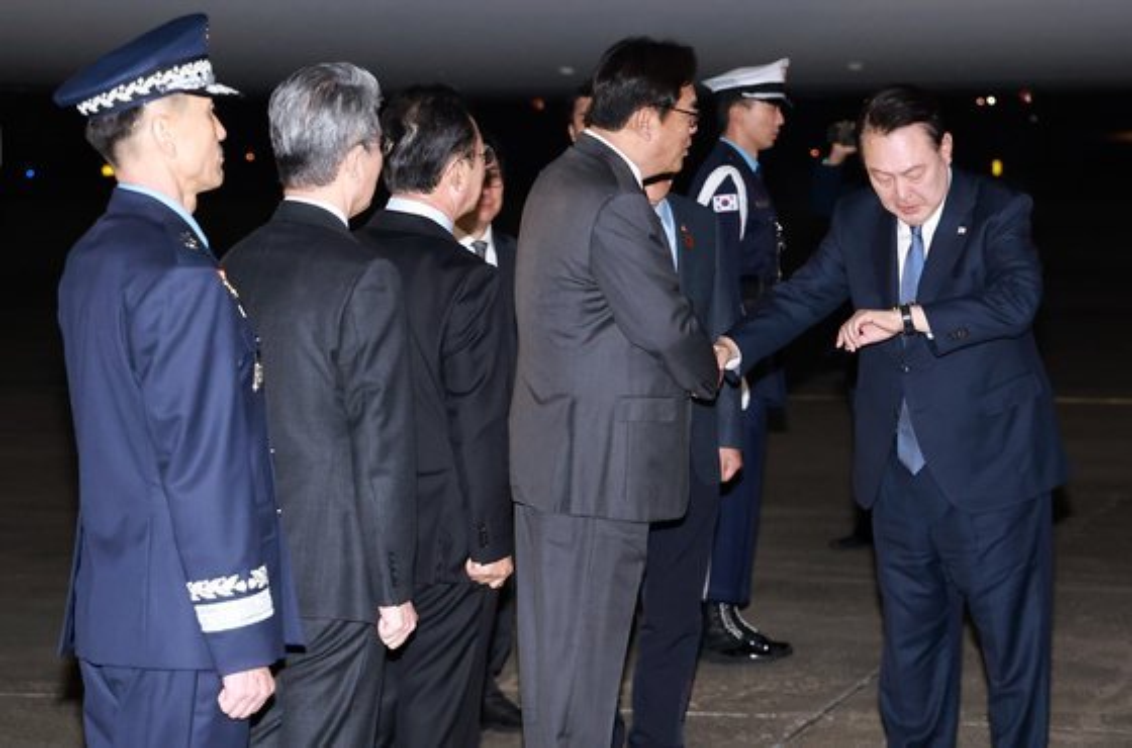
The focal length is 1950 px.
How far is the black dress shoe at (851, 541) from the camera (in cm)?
766.8
